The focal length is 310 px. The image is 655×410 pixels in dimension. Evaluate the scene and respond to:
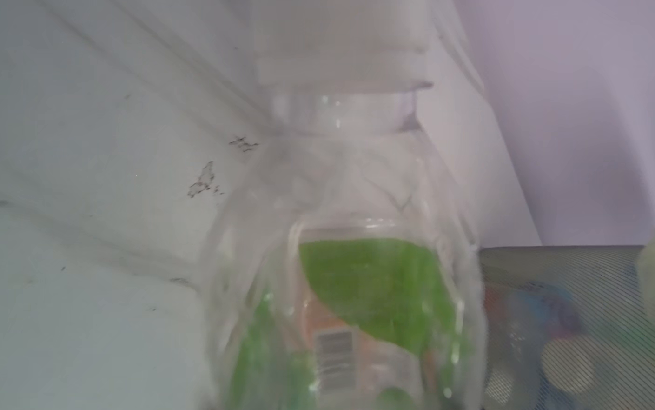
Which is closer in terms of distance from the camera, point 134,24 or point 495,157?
point 134,24

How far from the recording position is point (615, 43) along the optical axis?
1.233 ft

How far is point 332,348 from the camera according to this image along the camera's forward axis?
16.8cm

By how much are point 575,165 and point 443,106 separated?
0.272 m

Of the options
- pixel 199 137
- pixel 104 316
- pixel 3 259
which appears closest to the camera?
pixel 3 259

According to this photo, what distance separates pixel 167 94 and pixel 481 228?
44.0 cm

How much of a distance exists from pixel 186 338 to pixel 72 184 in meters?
0.118

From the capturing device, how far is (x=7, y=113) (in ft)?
0.630

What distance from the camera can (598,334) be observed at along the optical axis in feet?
0.838

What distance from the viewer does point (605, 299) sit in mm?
261

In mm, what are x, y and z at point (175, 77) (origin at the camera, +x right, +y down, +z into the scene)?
(-112, -90, 240)

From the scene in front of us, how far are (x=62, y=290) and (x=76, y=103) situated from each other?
0.348 feet

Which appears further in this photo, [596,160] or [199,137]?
[596,160]

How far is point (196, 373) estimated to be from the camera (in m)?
0.241

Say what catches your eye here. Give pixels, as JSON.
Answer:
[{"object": "green-labelled bottle", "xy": [342, 288]}]

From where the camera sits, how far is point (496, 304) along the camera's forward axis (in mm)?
341

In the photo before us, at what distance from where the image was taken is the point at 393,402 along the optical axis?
75 millimetres

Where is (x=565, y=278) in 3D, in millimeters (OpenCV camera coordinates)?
(240, 69, 300)
